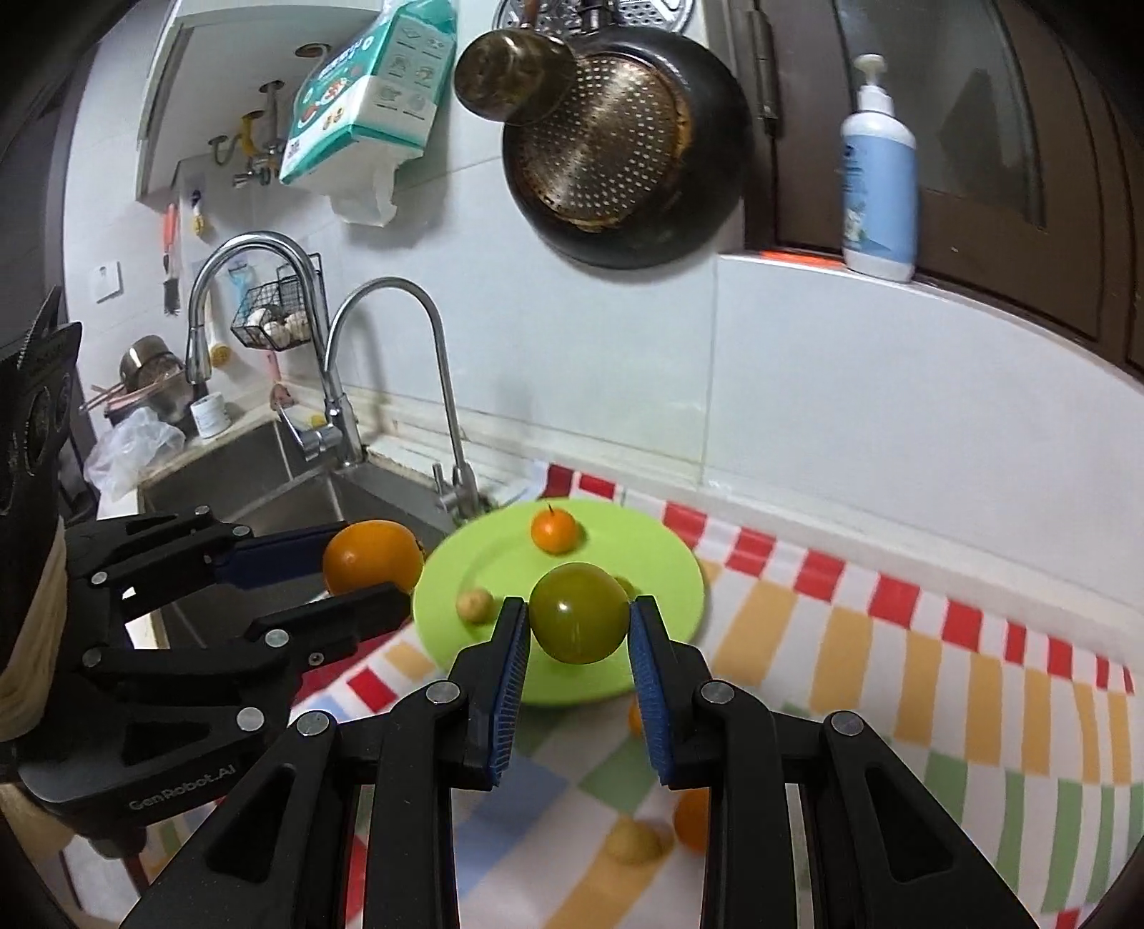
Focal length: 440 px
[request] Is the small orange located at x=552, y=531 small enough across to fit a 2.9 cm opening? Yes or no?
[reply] no
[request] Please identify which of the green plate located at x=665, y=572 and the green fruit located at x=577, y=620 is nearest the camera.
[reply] the green fruit
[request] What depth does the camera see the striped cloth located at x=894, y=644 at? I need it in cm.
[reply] about 26.2 cm
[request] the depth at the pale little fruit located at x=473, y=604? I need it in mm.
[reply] about 293 mm
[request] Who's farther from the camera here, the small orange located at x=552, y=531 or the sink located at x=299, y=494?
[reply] the sink
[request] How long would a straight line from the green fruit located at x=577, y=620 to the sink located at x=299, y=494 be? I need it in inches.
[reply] about 24.1 in
